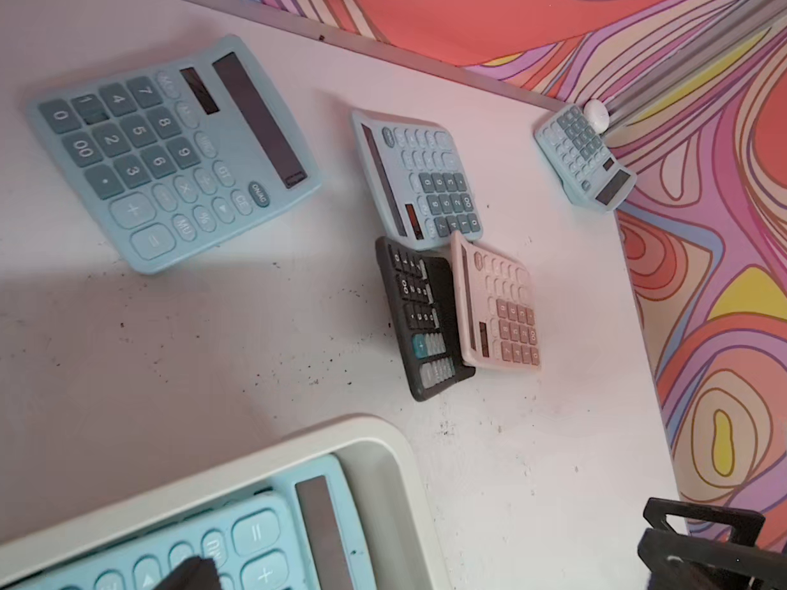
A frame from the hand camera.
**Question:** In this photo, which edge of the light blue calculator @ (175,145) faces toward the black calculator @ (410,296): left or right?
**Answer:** right

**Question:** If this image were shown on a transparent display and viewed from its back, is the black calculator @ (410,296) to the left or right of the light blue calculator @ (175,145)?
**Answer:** left

